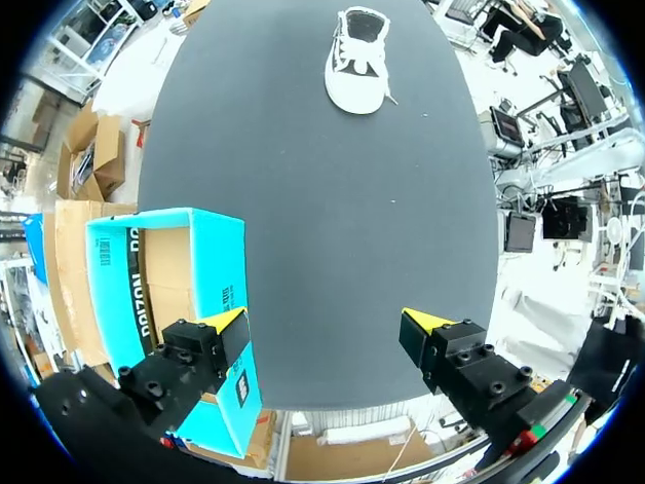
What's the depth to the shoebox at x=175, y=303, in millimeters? 310
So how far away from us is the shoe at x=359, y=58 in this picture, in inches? 9.2
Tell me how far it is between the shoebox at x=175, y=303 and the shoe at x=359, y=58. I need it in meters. 0.504
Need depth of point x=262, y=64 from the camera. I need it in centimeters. 29.9
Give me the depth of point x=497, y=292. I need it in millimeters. 1120
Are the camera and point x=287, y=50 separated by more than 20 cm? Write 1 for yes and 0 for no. 1
